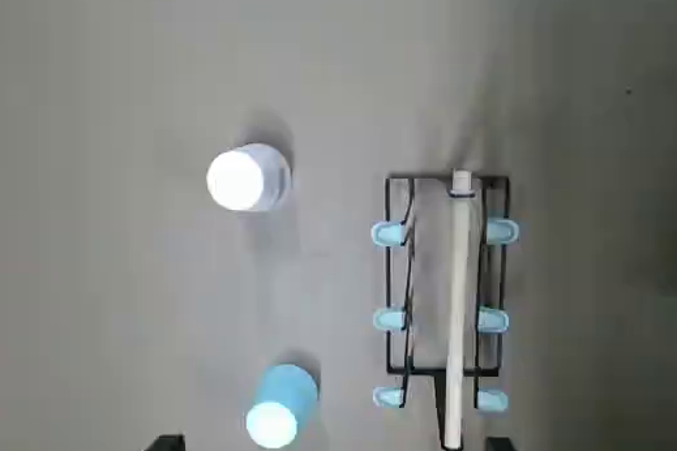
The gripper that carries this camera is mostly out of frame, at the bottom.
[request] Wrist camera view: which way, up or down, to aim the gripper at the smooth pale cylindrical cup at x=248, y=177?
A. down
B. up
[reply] B.
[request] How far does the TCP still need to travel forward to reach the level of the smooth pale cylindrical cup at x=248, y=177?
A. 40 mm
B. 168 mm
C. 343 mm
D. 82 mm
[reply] C.
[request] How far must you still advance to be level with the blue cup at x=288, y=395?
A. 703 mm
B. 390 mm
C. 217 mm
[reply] B.
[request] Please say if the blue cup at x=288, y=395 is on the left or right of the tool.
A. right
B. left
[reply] B.
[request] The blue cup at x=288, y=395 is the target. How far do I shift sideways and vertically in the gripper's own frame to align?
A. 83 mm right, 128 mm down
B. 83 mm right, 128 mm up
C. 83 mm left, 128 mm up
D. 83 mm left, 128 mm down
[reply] D.
